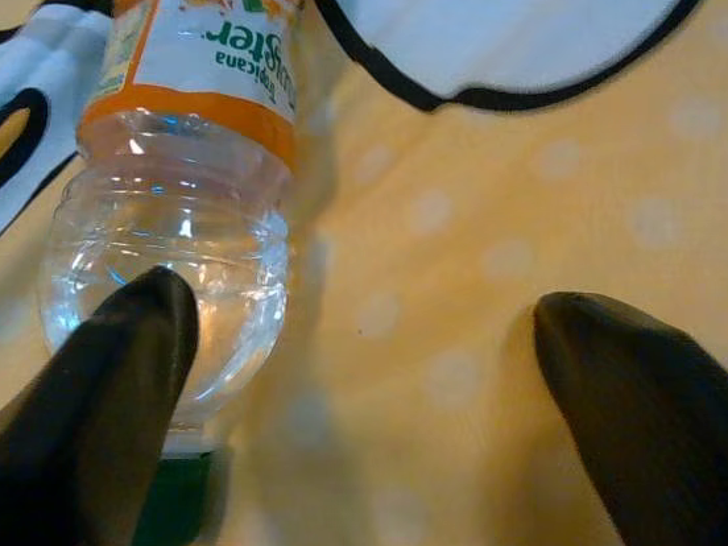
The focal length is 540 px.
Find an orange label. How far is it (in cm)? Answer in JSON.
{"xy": [195, 45], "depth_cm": 12.0}
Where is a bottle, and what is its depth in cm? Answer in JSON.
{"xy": [186, 129], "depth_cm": 11.5}
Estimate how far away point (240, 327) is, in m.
0.114
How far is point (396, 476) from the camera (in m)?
0.103
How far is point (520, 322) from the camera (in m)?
0.109
